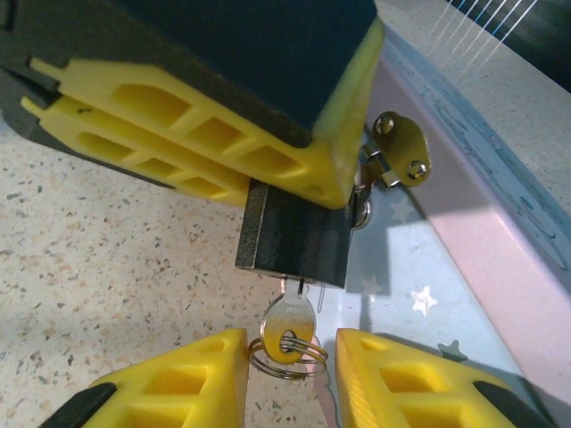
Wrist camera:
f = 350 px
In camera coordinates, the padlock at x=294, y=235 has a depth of 79 millimeters.
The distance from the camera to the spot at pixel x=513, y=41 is 546 millimeters.
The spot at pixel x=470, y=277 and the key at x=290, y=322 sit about 42 millimeters from each other.
